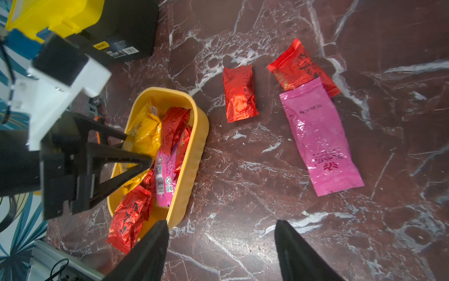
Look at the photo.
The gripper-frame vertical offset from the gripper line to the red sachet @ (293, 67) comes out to 70 millimetres up.
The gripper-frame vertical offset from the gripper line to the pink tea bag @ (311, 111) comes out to 24 millimetres up.
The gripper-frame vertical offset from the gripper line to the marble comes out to 93 millimetres down.
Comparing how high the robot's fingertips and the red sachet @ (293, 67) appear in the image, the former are lower.
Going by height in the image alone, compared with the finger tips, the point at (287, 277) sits lower.
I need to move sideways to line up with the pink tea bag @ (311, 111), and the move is 117 millimetres right.
